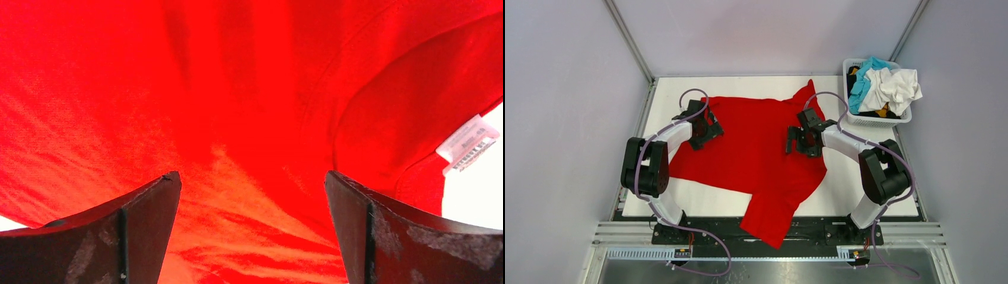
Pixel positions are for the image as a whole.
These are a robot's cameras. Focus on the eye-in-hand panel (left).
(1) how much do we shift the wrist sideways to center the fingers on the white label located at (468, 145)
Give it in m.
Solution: 0.121m to the right.
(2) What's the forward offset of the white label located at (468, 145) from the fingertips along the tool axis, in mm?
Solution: Around 9mm to go.
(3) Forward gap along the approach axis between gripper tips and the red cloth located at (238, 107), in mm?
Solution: 41mm or so.
